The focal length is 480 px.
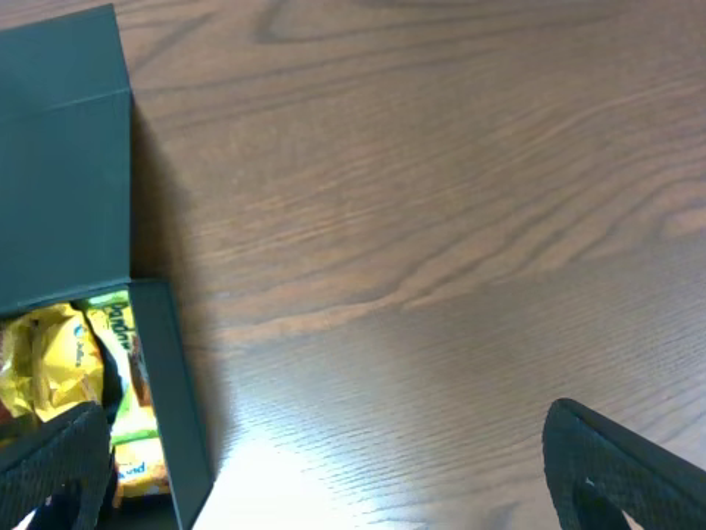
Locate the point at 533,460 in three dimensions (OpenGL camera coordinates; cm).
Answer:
(15.0, -16.4, -41.1)

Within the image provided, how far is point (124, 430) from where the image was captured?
14.12 inches

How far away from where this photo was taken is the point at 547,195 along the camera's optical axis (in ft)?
1.354

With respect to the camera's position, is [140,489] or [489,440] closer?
[140,489]

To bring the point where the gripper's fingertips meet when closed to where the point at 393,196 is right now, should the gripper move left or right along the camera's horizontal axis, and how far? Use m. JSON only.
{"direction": "right", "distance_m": 0.040}

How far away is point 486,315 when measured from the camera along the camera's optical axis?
16.12 inches

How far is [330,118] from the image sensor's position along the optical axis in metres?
0.404

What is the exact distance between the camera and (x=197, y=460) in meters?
0.369

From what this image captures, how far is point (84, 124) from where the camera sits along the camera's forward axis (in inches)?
14.93

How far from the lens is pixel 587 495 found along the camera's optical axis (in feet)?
0.267

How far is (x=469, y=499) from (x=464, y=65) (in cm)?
36.6

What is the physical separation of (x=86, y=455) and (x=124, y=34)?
1.365 feet

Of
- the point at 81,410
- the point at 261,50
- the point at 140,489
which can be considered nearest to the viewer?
the point at 81,410

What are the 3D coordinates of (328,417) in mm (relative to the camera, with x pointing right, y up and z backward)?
(-21, -128, -402)

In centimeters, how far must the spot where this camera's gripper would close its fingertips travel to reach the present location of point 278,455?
33.5

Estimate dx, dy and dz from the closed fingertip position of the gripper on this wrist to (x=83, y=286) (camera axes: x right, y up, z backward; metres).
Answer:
(-0.177, 0.020, -0.217)

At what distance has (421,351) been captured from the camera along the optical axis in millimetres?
407

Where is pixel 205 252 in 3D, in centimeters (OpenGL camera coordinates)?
(-12.6, 1.1, -39.7)

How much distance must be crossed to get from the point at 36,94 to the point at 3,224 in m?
0.127

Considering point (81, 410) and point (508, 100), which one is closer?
point (81, 410)

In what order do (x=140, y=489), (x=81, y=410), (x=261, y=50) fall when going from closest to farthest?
(x=81, y=410) < (x=140, y=489) < (x=261, y=50)

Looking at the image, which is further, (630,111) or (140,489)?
(630,111)

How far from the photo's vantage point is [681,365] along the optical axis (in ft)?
1.371

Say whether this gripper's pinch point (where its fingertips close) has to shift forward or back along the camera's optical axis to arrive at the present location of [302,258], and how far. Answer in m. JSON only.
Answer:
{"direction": "forward", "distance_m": 0.307}

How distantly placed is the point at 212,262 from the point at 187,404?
117 millimetres

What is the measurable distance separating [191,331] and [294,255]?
109 millimetres

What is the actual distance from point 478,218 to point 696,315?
0.200 metres
